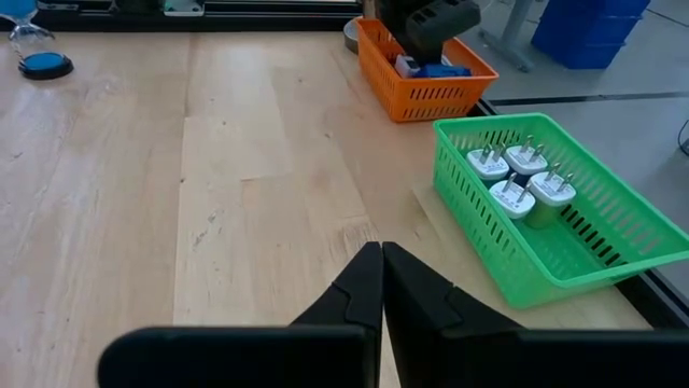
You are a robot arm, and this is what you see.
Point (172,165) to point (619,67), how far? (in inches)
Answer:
roughly 137.0 inches
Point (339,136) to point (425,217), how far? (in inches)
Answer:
roughly 4.8 inches
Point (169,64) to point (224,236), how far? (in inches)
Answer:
roughly 11.0 inches
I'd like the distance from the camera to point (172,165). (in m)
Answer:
Close to 0.294 meters.
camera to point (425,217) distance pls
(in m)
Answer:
0.280 meters from the camera.
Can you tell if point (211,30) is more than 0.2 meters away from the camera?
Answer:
yes
